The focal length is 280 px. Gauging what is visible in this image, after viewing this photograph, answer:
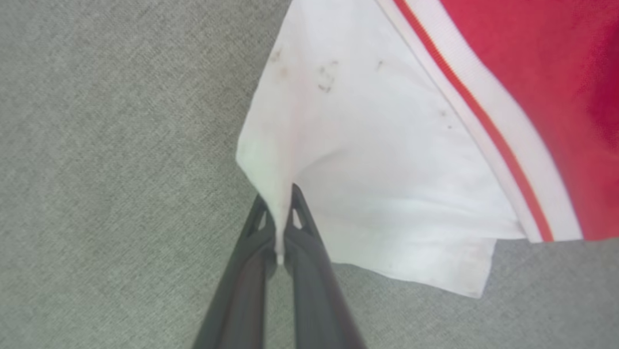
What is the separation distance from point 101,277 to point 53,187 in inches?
2.00

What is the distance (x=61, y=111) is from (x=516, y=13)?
0.209 m

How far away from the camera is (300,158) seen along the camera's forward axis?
0.121 meters

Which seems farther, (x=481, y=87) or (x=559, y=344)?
(x=559, y=344)

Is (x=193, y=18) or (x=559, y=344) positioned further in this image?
(x=559, y=344)

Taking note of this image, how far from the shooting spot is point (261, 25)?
12.0 centimetres

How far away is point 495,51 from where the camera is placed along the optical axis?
11.9 cm

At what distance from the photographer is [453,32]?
0.387 feet

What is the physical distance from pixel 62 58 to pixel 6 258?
0.110 meters

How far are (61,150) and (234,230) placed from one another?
0.094m

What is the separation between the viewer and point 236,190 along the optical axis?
12.9 centimetres

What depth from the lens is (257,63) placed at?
12.2 centimetres

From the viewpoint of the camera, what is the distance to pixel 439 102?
12.4 centimetres

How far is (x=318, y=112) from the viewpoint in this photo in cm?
12.1

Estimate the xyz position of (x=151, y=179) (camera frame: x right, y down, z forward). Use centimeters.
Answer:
(-7.5, 0.2, 12.9)

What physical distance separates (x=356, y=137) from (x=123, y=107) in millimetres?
108

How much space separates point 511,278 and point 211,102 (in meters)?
0.165

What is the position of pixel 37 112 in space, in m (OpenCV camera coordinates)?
(-0.133, -0.030, 0.126)

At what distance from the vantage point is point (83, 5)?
0.120 m

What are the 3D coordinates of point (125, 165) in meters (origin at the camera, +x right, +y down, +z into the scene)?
(-0.087, -0.004, 0.128)
